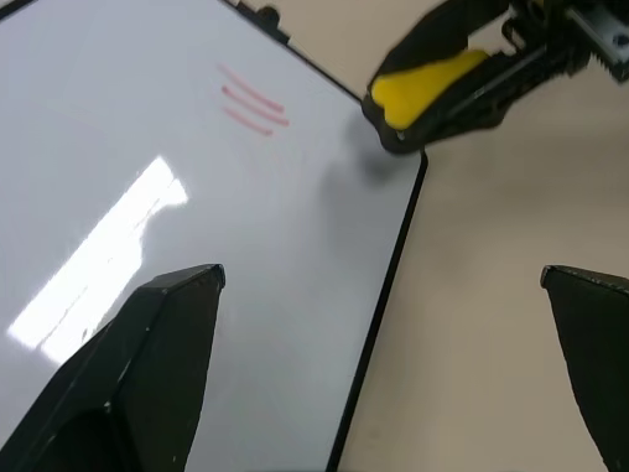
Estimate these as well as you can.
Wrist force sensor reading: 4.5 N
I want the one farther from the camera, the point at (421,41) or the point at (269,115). the point at (269,115)
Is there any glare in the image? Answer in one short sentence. Yes, a bright patch of light reflects off the shiny white surface on the left.
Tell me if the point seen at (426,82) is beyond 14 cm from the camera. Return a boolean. true
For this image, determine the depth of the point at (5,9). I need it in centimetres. about 20.2 cm
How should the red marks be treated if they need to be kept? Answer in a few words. Avoid rubbing or touching them.
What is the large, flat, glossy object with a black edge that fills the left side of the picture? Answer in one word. Whiteboard
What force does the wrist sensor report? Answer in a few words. 4.5 N
